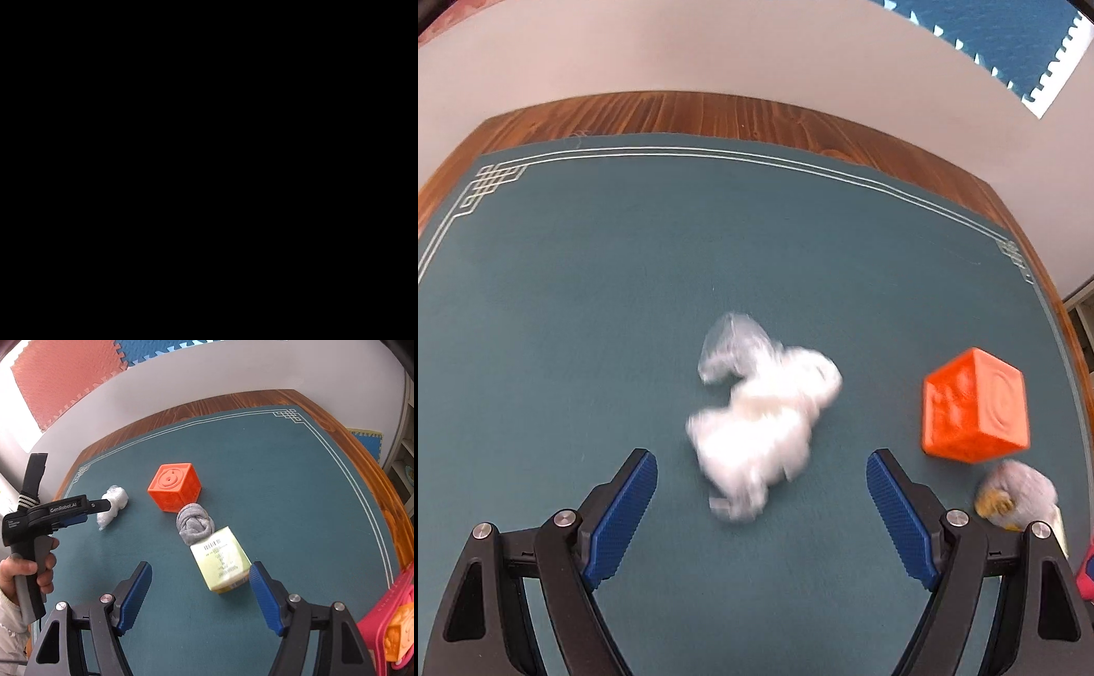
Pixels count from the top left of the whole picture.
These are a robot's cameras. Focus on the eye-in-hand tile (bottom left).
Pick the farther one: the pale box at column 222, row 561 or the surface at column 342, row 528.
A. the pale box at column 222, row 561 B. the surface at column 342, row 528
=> B
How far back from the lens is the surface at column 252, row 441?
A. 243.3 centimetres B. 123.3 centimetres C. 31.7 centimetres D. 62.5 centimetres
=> C
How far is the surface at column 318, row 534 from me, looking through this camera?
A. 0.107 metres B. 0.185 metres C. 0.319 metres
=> B
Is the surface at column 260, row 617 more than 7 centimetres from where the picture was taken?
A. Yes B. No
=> A
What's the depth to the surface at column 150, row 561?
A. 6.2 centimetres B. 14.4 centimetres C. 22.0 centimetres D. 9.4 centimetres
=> C
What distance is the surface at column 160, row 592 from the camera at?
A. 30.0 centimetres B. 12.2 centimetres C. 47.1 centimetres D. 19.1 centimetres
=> D
